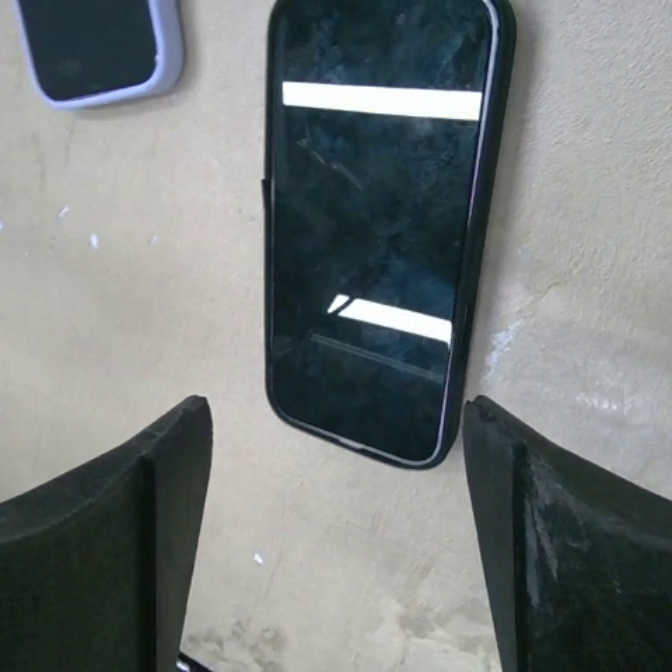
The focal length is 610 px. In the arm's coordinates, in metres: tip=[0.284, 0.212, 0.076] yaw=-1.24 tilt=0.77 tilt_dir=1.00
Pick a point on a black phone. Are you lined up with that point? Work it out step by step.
Black phone: pixel (388, 69)
Spot straight below the gripper: (428, 347)
Offset right in the image ≈ -0.015 m
Offset up in the image ≈ 0.081 m
Image right, in the arm's axes = (cos(yaw), sin(yaw)) = (cos(-1.24), sin(-1.24)) = (0.325, -0.946)
Image up, in the arm's axes = (-sin(yaw), cos(yaw)) = (0.946, 0.325)
Move = offset right × image right + offset up × image up = -0.015 × (0.325, -0.946) + 0.081 × (0.946, 0.325) = (0.072, 0.041) m
Target = tip + move = (0.284, 0.212) + (0.072, 0.041) = (0.356, 0.253) m
Distance to move = √(0.072² + 0.041²) = 0.083 m
Lined up (within 0.02 m)? 0.083 ≥ 0.02, so no
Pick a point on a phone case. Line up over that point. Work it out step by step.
Phone case: pixel (466, 280)
Spot straight below the gripper: (428, 347)
Offset right in the image ≈ 0.011 m
Offset up in the image ≈ 0.023 m
Image right, in the arm's axes = (cos(yaw), sin(yaw)) = (cos(-1.24), sin(-1.24)) = (0.325, -0.946)
Image up, in the arm's axes = (-sin(yaw), cos(yaw)) = (0.946, 0.325)
Move = offset right × image right + offset up × image up = 0.011 × (0.325, -0.946) + 0.023 × (0.946, 0.325) = (0.025, -0.003) m
Target = tip + move = (0.284, 0.212) + (0.025, -0.003) = (0.309, 0.209) m
Distance to move = √(0.025² + (-0.003)²) = 0.025 m
Lined up already (within 0.02 m)? 0.025 ≥ 0.02, so no
